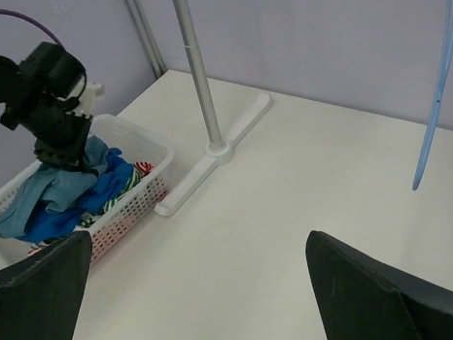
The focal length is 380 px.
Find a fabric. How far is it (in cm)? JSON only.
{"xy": [52, 189], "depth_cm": 61.4}
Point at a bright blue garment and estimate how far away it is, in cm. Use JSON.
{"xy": [46, 224], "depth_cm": 60.0}
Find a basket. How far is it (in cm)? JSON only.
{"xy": [141, 146], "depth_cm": 76.1}
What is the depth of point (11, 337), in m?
0.087
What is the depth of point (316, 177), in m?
0.692
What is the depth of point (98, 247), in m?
0.655
